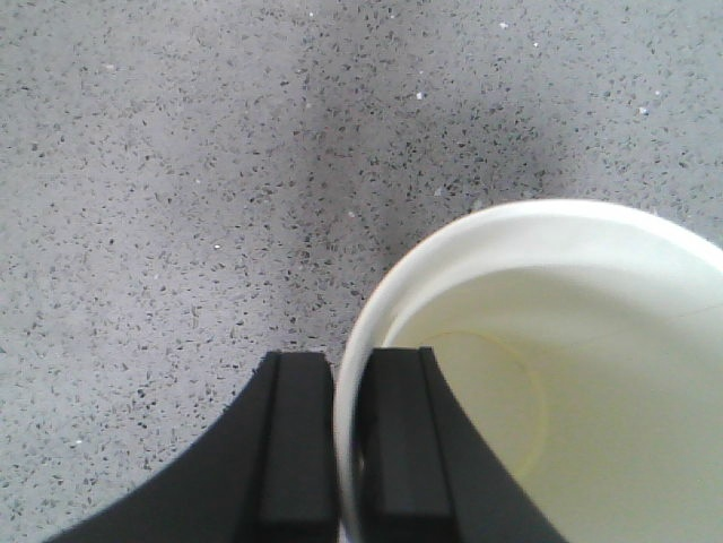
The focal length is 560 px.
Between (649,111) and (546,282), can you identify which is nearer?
(546,282)

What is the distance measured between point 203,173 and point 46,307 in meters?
0.09

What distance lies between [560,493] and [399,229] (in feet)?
0.39

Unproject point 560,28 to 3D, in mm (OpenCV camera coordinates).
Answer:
(100, -102, 258)

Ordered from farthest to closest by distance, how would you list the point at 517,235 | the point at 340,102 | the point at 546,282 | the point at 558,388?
the point at 340,102
the point at 558,388
the point at 546,282
the point at 517,235

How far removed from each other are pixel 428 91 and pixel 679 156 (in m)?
0.11

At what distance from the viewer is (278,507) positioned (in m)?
0.07

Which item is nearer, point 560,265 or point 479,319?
point 560,265

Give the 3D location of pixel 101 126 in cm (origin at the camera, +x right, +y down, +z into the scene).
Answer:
(-11.0, -5.5, 25.0)

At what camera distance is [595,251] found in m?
0.11

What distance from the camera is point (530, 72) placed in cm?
25.4

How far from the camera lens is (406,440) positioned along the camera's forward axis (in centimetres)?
8.2

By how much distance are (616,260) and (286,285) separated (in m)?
0.15

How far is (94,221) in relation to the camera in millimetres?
241

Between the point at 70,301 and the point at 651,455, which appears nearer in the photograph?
the point at 651,455

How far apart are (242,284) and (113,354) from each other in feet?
0.19

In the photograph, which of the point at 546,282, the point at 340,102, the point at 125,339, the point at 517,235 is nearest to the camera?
the point at 517,235

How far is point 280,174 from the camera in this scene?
247 millimetres

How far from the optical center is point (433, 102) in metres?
0.25

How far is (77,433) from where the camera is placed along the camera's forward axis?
0.737 feet

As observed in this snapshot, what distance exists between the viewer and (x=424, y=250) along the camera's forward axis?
0.10m

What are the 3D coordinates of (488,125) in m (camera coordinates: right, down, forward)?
(0.064, -0.056, 0.250)

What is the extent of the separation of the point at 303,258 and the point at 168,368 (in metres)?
0.07
